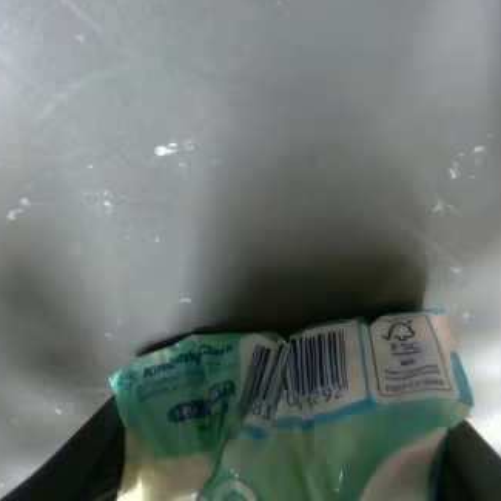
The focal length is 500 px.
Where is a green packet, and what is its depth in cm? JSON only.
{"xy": [268, 416], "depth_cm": 7.1}
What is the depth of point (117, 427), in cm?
7.1
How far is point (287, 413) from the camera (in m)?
0.071
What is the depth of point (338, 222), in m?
0.079
